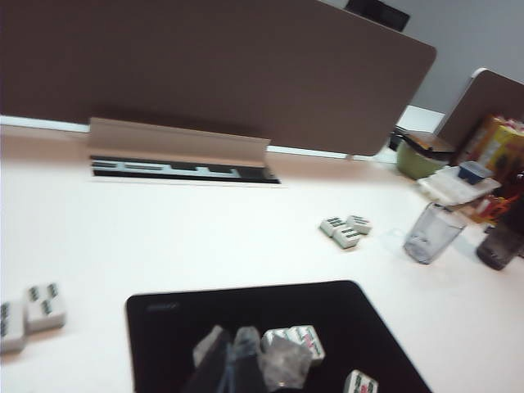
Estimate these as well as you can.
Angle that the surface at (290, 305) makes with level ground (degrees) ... 0 deg
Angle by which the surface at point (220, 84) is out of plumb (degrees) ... 2 deg
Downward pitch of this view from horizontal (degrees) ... 30 deg
